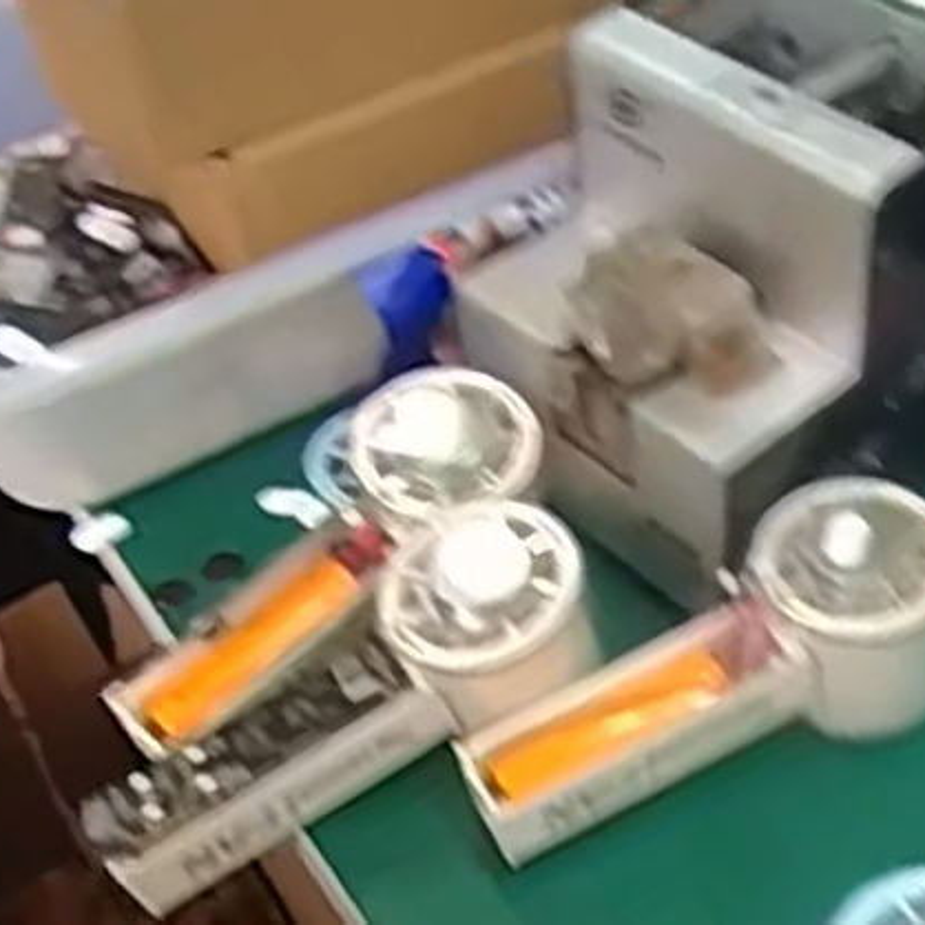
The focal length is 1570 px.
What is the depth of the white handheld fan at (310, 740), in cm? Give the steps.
Edge pixels: (89, 839), (582, 553)
Physical size ≈ 16.3 cm
Size in pixels = √((582 − 89)² + (839 − 553)²) = 570 px
Distance from the camera = focal length × physical size / size in pixels = 1570 × 16.3 / 570 = 44.9 cm
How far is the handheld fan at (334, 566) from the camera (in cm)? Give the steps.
Edge pixels: (110, 711), (520, 394)
Physical size ≈ 15.6 cm
Size in pixels = √((520 − 110)² + (711 − 394)²) = 518 px
Distance from the camera = focal length × physical size / size in pixels = 1570 × 15.6 / 518 = 47.3 cm
